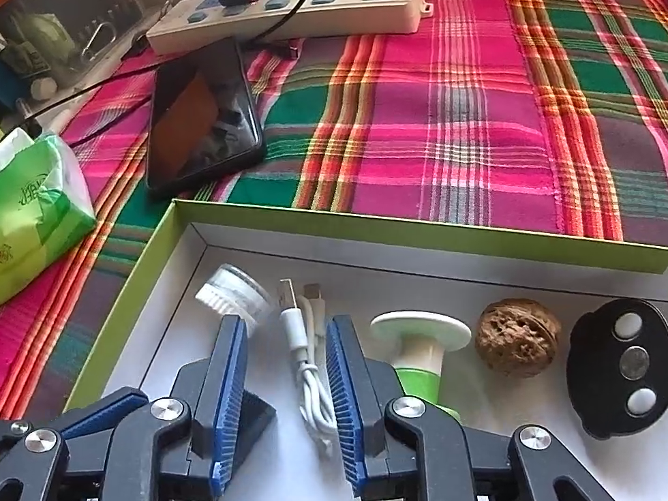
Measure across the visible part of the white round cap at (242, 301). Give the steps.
Physical span: about 2.6 cm
Opposite edges: (209, 277), (264, 317)
Span in the image = sqrt((264 - 209)^2 + (317 - 277)^2) = 68 px
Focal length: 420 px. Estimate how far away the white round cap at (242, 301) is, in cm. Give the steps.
Depth = focal length * physical span / span in the image = 420 * 2.6 / 68 = 16.1 cm
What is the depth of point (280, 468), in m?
0.13
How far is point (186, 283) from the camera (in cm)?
19.2
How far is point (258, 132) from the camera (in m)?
0.23
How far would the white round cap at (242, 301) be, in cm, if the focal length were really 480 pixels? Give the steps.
Depth = focal length * physical span / span in the image = 480 * 2.6 / 68 = 18.4 cm
